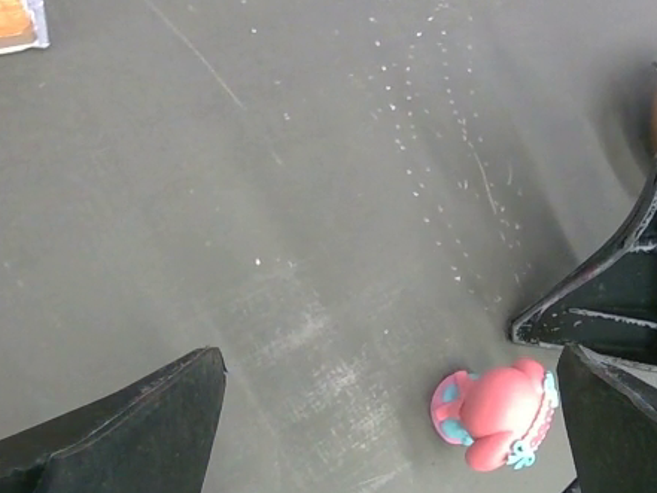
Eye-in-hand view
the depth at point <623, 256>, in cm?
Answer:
Approximately 26.8cm.
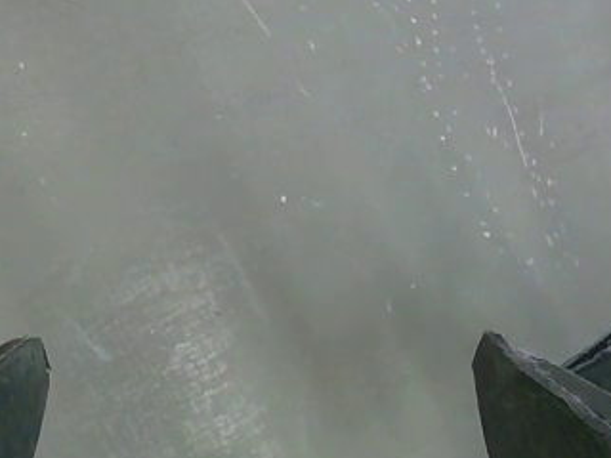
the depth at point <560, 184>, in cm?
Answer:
Approximately 40.6cm.
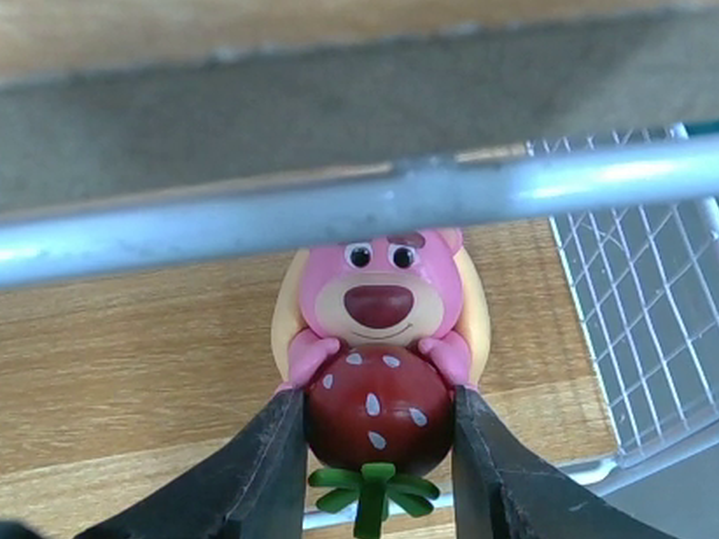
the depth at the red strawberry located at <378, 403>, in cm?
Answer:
Approximately 13.4cm.
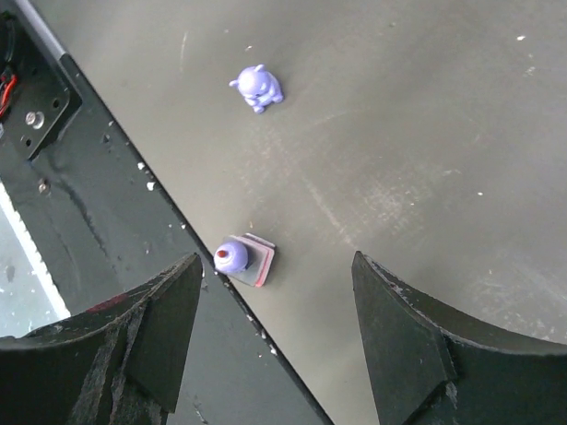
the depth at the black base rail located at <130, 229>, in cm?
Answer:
Approximately 24.4cm.
